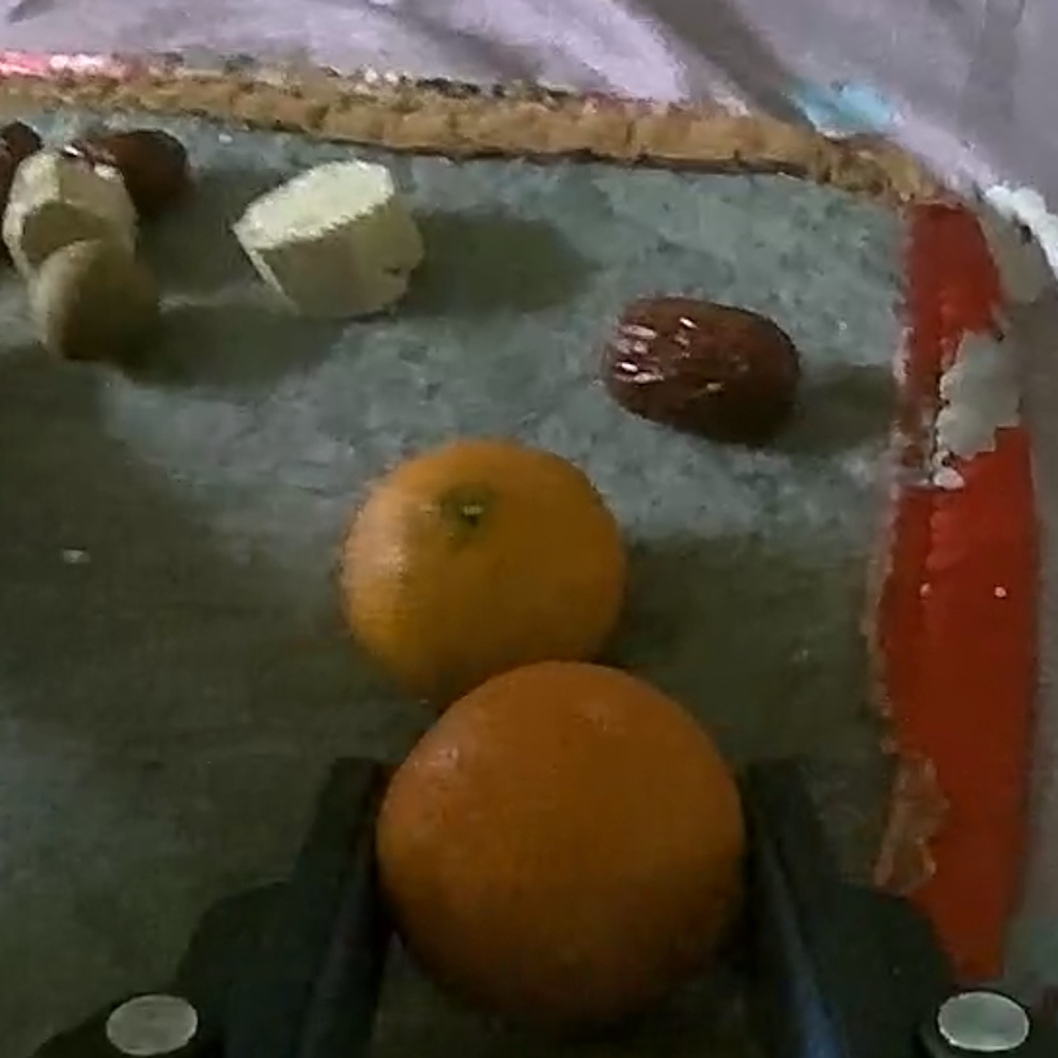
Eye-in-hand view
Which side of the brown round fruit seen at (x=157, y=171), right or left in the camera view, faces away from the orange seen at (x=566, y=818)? left
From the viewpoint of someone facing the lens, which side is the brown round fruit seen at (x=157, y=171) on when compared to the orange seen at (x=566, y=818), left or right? right
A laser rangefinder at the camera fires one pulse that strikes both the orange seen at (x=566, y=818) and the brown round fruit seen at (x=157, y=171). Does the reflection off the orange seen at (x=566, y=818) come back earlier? yes
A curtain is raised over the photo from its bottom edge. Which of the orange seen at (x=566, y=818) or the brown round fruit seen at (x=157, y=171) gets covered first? the orange
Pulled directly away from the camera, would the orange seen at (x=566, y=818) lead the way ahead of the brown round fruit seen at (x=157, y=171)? no
